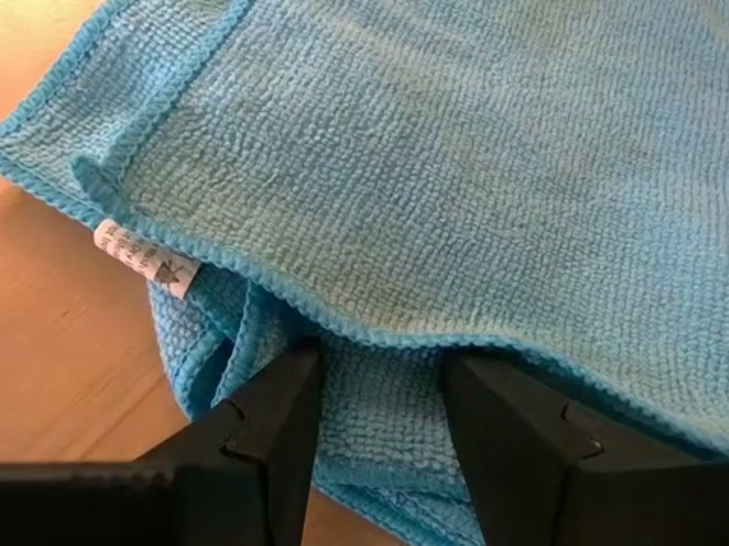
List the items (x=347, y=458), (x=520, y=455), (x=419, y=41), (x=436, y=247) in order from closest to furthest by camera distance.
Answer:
(x=520, y=455), (x=347, y=458), (x=436, y=247), (x=419, y=41)

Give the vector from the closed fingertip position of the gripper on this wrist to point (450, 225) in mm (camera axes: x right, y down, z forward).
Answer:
(16, -32, 12)

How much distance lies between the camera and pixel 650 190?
0.457 feet

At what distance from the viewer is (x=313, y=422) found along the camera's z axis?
92 mm

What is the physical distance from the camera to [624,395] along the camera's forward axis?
105 mm

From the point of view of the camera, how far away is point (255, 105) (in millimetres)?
120

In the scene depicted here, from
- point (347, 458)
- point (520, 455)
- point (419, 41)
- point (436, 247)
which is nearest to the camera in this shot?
point (520, 455)

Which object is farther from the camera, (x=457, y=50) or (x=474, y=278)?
(x=457, y=50)

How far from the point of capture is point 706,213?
13.7 centimetres

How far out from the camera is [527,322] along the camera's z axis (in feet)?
0.374

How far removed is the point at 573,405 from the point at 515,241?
0.056 m

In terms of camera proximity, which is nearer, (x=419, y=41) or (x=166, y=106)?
(x=166, y=106)

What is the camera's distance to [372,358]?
0.350ft

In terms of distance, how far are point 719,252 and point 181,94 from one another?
0.142 meters

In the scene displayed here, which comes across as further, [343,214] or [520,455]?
[343,214]

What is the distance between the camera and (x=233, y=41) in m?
0.125

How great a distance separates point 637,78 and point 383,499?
14.4cm

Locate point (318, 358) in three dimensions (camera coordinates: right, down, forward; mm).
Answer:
(-9, 17, 95)

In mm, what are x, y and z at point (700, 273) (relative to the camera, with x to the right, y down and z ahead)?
(86, 0, 129)

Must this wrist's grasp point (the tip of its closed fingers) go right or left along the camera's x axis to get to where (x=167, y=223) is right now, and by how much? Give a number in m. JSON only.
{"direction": "left", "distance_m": 0.048}

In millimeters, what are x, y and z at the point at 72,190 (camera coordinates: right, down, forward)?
(-65, -18, 106)

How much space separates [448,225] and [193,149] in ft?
0.208

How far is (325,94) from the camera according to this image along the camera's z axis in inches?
4.89

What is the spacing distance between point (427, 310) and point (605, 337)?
0.043 meters

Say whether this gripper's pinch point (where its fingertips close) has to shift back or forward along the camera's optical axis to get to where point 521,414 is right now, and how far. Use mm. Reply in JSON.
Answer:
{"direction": "back", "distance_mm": 38}

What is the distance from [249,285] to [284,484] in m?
0.048

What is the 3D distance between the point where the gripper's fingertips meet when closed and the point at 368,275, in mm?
20
